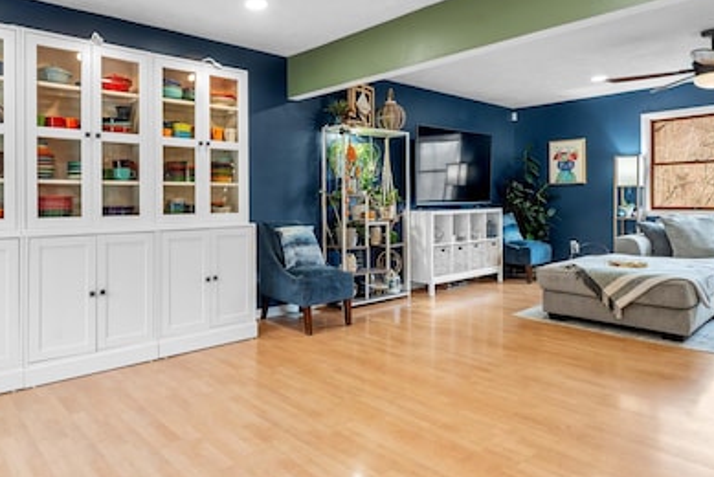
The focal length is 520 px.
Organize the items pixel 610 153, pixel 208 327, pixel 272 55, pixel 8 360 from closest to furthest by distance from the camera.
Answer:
pixel 8 360 < pixel 208 327 < pixel 272 55 < pixel 610 153

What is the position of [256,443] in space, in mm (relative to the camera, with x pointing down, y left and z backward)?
(960, 484, -2425)

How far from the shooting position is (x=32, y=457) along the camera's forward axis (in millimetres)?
2195

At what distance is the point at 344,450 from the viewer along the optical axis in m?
2.40

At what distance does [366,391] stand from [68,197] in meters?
2.29

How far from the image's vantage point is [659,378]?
3.50m

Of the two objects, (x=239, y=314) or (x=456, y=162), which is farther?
(x=456, y=162)

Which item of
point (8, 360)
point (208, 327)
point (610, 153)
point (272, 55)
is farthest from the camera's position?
point (610, 153)

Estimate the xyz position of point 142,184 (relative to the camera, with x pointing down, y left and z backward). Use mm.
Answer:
(-391, 1554, -3587)

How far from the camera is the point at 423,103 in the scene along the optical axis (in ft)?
21.6

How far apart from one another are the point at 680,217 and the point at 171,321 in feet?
18.5

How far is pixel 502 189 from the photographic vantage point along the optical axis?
26.1ft

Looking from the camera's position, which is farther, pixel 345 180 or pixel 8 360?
pixel 345 180

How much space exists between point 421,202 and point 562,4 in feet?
11.8

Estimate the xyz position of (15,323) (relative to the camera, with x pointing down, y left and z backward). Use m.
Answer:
(0.52, 2.08, -2.96)

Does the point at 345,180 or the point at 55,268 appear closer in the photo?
the point at 55,268

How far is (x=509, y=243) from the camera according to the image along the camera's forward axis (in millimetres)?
7335

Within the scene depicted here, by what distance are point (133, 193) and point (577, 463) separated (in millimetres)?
3097

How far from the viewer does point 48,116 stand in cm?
318

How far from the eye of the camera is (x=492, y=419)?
280 cm

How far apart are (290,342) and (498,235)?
3.99 meters

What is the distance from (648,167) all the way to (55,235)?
6.92 m

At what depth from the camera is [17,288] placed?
2.96m
